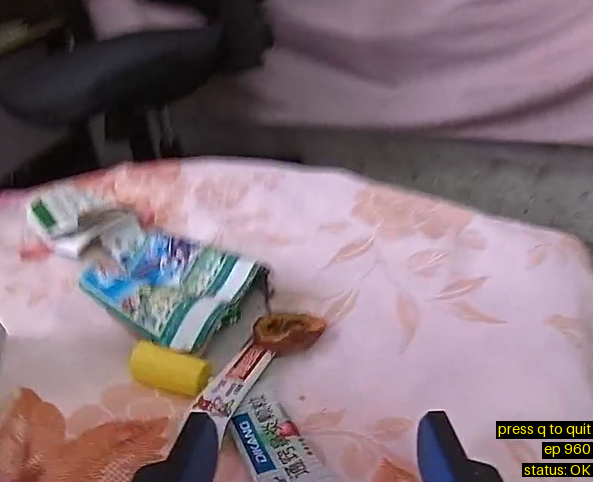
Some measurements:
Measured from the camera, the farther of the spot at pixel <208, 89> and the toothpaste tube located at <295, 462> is the spot at pixel <208, 89>.
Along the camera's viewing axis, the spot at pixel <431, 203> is 10 inches out.
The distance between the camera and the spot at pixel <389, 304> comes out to 7 inches.
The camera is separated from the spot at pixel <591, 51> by 26 inches.
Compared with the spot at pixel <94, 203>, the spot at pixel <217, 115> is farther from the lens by 32 inches.
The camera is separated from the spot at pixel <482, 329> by 7 inches.
